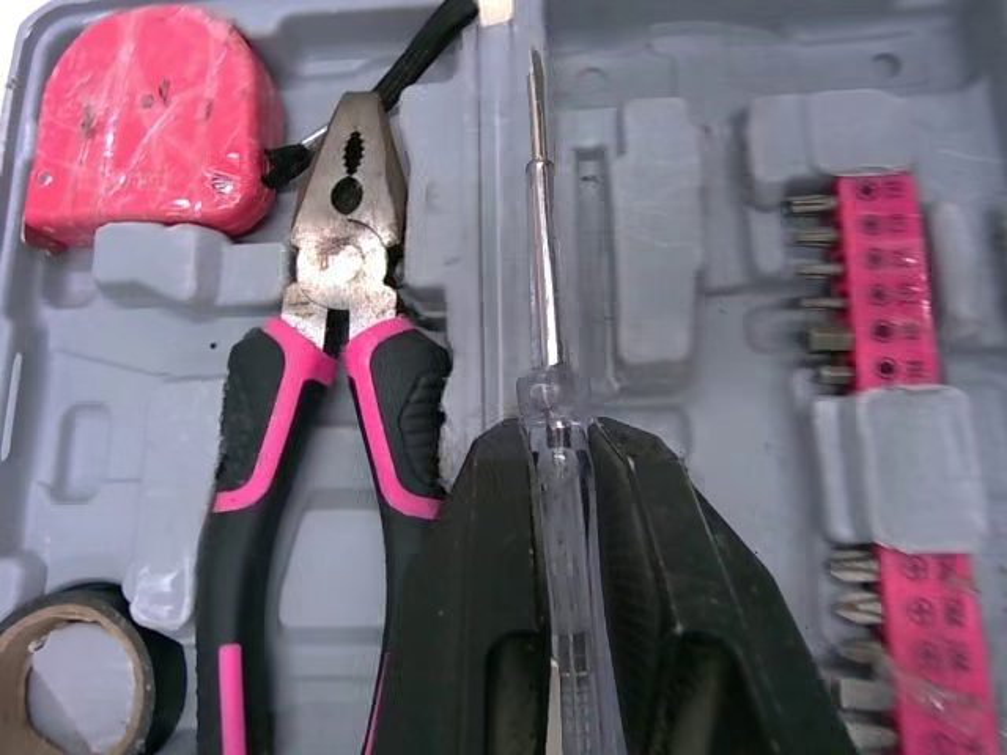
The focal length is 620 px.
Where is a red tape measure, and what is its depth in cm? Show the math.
Pixel: (151, 126)
Edges: (39, 135), (283, 113)
Size in the image = √((283 − 39)² + (135 − 113)²) = 245 px
Actual size ≈ 5.9 cm
Depth = focal length × actual size / size in the image = 620 × 5.9 / 245 = 14.9 cm
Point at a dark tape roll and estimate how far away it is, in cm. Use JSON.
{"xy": [77, 677], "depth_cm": 13.5}
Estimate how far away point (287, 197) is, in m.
0.16
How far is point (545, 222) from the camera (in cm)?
11.4
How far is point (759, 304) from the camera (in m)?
0.13
